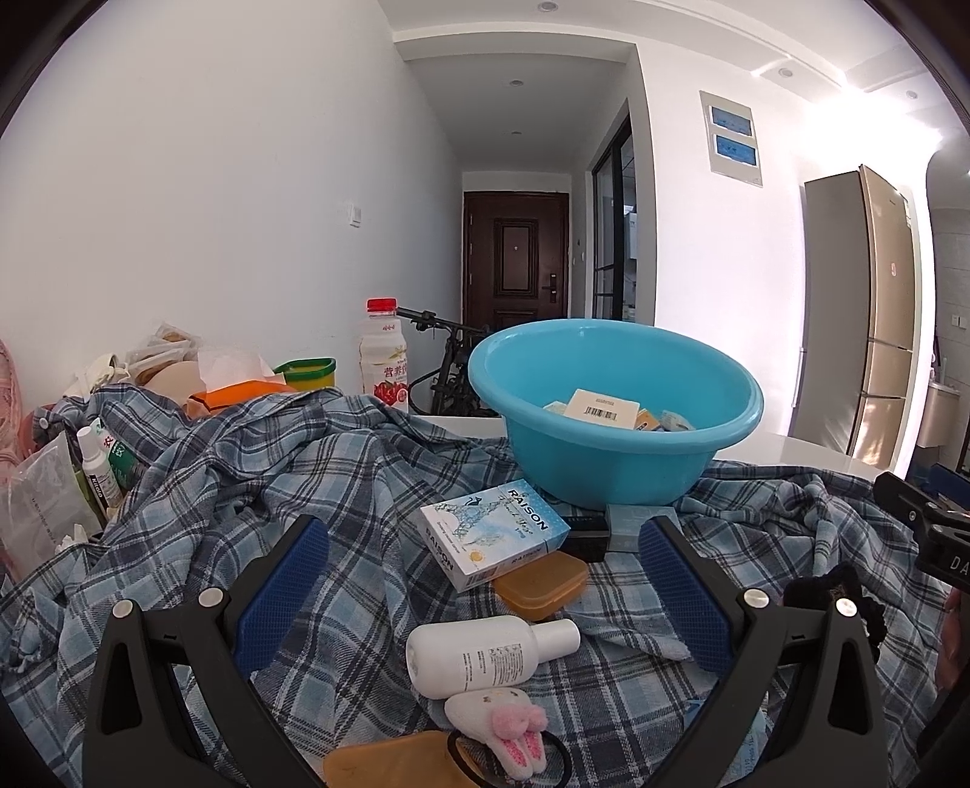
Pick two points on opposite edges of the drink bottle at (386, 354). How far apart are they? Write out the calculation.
Real size ≈ 6.2 cm
Edges: (359, 356), (406, 354)
Size in the image = √((406 − 359)² + (356 − 354)²) = 47 px
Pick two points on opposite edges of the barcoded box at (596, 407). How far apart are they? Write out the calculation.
Real size ≈ 6.0 cm
Edges: (568, 401), (638, 418)
Size in the image = √((638 − 568)² + (418 − 401)²) = 72 px
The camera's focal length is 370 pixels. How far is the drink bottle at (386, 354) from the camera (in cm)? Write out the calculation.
Depth = focal length × real size ÷ size in the image = 370 × 6.2 ÷ 47 = 48.8 cm
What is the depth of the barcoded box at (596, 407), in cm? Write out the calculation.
Depth = focal length × real size ÷ size in the image = 370 × 6.0 ÷ 72 = 30.8 cm
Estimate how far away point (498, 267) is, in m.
4.071
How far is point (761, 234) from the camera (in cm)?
130.5
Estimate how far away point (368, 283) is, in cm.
150.6
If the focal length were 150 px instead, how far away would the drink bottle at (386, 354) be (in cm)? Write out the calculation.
Depth = focal length × real size ÷ size in the image = 150 × 6.2 ÷ 47 = 19.8 cm
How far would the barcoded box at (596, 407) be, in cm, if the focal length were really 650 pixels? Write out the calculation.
Depth = focal length × real size ÷ size in the image = 650 × 6.0 ÷ 72 = 54.2 cm
